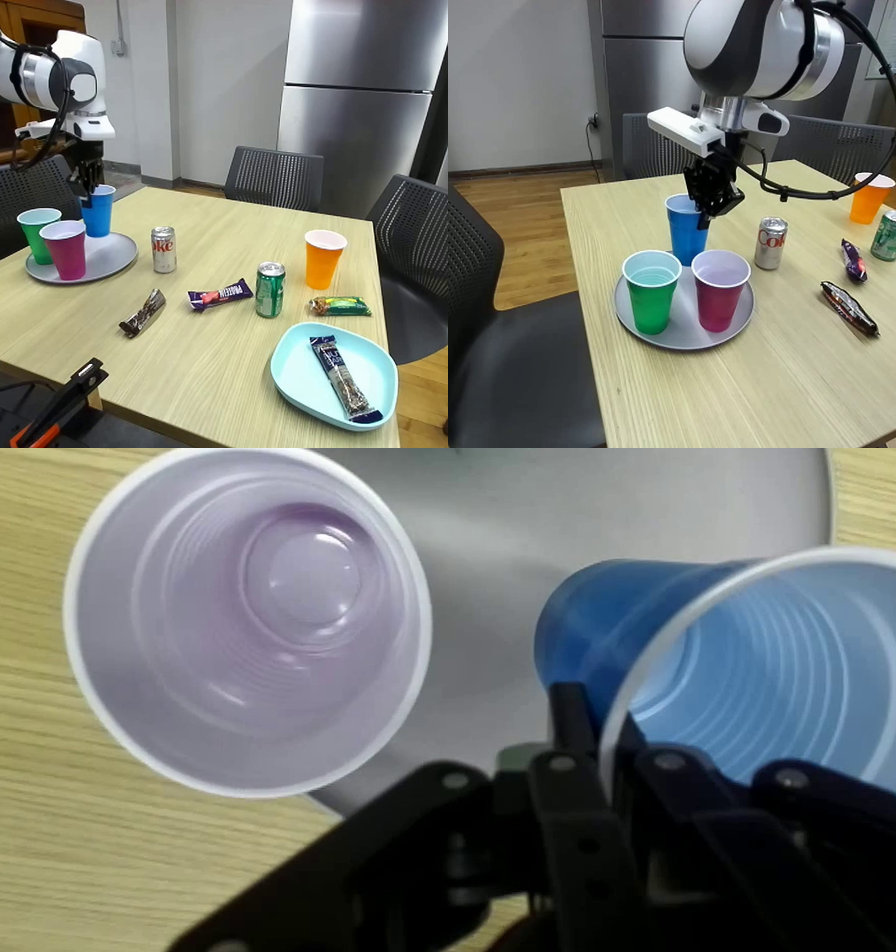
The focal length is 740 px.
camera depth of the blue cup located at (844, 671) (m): 0.190
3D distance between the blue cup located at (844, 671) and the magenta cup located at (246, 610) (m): 0.215
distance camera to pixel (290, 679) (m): 0.281
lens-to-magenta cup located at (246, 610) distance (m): 0.299
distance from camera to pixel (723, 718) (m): 0.228
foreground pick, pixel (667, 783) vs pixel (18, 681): pixel (667, 783)
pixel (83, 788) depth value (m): 0.324
